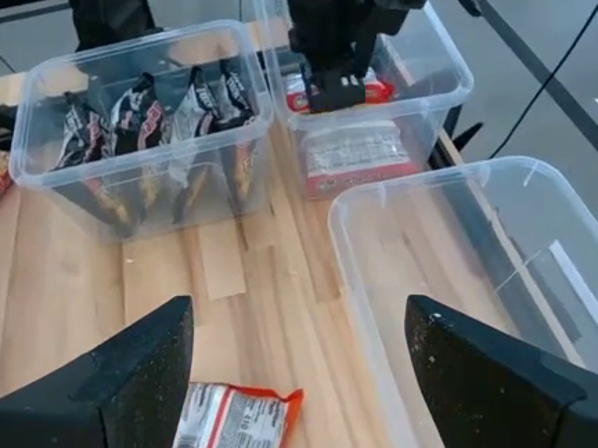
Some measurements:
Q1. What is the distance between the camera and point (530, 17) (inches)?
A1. 83.4 inches

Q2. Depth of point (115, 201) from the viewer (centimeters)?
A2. 45.0 centimeters

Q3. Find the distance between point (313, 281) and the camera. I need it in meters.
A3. 0.495 meters

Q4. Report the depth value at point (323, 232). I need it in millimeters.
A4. 530 millimeters

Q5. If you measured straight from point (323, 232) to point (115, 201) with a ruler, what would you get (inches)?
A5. 9.2 inches

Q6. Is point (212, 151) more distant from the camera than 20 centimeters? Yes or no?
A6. yes

